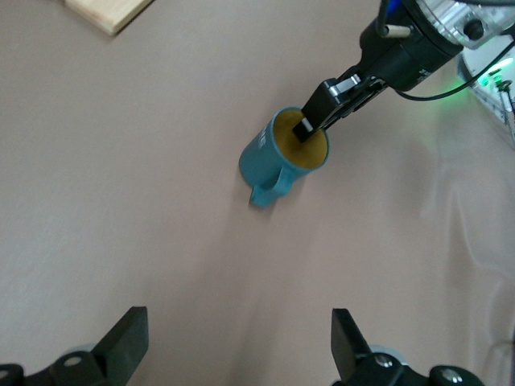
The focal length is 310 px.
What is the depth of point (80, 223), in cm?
31.3
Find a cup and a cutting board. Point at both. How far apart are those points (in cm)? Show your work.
Cup: pixel (274, 160), depth ≈ 34.7 cm
Cutting board: pixel (109, 15), depth ≈ 38.0 cm
Difference in the image plane ≈ 27.2 cm
Depth difference = 38.0 - 34.7 = 3.3 cm
Straight-line distance = sqrt(difference in the image plane^2 + depth difference^2) = sqrt(27.2^2 + 3.3^2) = 27.4 cm
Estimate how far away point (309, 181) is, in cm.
46.9
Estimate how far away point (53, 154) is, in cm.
32.1
